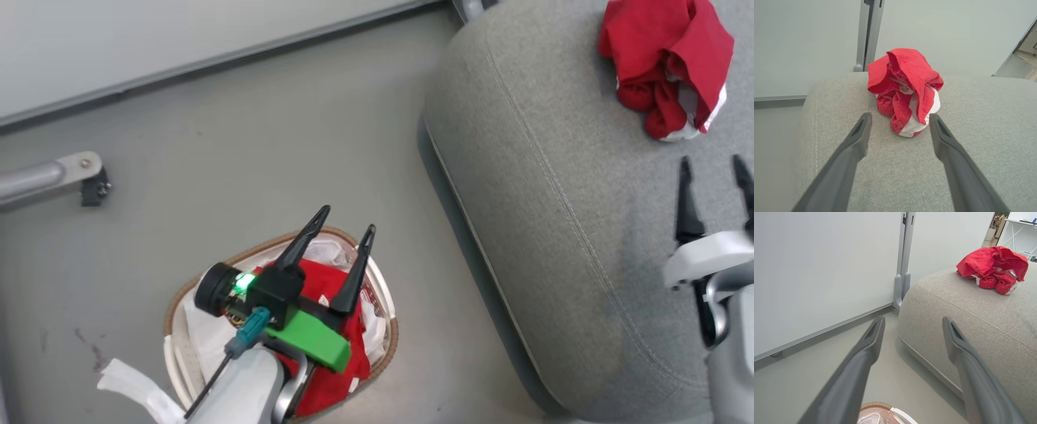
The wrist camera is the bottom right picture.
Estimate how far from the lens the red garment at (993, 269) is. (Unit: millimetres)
About 390 millimetres.
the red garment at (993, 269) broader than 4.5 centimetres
Yep
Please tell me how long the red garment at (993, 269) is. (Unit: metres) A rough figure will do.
I make the red garment at (993, 269) about 0.16 metres.
